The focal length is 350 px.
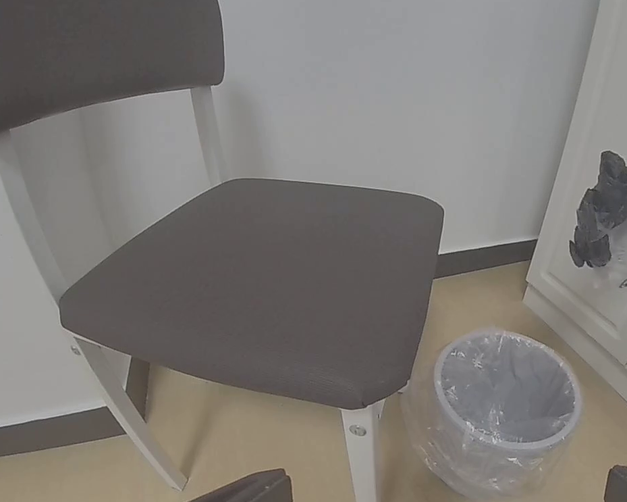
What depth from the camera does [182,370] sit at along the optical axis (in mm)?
282

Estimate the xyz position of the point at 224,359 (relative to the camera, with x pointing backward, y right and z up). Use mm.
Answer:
(-263, -69, -78)

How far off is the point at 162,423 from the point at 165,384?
0.107 m

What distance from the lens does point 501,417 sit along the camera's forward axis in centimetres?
48.9

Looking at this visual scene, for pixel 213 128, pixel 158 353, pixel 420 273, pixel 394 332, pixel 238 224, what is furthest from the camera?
pixel 213 128

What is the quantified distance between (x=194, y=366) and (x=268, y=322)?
69mm

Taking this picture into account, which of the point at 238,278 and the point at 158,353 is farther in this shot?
the point at 238,278

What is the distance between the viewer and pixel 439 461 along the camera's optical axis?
40.5cm

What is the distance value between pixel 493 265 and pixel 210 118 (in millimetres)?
990

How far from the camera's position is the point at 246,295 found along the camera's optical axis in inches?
12.54

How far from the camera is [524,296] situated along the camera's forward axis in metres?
0.927

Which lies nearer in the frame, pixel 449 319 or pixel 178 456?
pixel 178 456

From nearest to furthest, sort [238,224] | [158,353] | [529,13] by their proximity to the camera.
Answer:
[158,353]
[238,224]
[529,13]

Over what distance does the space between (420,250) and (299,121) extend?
530mm

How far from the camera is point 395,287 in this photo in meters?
0.309

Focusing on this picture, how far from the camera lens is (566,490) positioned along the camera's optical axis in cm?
43.0

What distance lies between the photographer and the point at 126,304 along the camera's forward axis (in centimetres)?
32.5

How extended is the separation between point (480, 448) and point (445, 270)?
78.8 cm

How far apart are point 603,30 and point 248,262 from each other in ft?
2.796

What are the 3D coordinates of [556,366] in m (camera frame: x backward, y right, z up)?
(-0.438, 0.376, -0.182)

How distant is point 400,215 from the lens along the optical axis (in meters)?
0.448

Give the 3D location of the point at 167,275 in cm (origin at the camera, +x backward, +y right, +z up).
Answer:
(-36.0, -14.8, -2.2)

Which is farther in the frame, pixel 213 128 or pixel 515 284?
pixel 515 284
